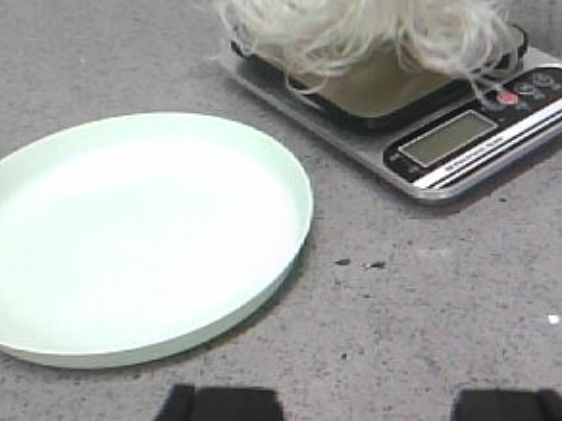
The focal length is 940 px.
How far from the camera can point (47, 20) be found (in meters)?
0.701

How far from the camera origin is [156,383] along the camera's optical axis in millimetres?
410

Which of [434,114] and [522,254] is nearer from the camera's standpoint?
[522,254]

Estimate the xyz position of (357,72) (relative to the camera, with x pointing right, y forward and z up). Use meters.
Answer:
(0.043, 0.527, 0.077)

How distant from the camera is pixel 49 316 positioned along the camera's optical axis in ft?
1.458

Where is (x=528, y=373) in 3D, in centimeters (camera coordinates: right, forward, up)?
(10.5, 39.2, -6.9)

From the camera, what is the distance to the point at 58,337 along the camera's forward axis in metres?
0.429

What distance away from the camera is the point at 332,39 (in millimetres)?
494

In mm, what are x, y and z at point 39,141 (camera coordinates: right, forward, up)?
(-130, 531, 37)

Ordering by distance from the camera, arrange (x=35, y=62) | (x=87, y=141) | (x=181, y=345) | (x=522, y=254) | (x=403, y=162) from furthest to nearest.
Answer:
1. (x=35, y=62)
2. (x=87, y=141)
3. (x=403, y=162)
4. (x=522, y=254)
5. (x=181, y=345)

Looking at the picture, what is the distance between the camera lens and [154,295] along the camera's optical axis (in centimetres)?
44.7

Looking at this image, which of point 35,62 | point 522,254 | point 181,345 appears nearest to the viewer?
point 181,345

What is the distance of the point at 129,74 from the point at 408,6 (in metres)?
0.212

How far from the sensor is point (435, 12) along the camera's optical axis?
1.632ft

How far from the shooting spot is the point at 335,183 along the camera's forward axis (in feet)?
1.664

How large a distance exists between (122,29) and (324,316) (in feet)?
1.085

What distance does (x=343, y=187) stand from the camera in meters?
0.504

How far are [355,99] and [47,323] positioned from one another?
19.4 cm

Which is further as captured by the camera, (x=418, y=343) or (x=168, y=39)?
(x=168, y=39)

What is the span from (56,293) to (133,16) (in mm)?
296

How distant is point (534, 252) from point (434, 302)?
6.0 cm

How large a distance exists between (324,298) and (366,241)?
4.5 centimetres

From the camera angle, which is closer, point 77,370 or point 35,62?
point 77,370
